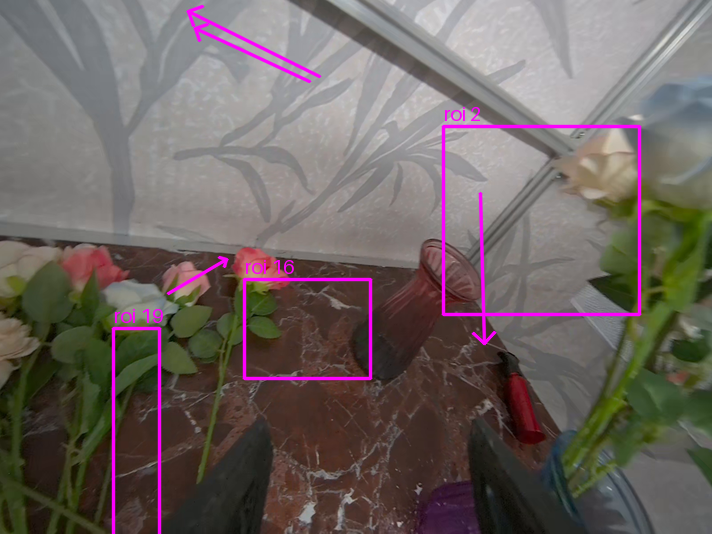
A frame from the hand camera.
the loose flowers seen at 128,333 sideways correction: left: 25.8 cm
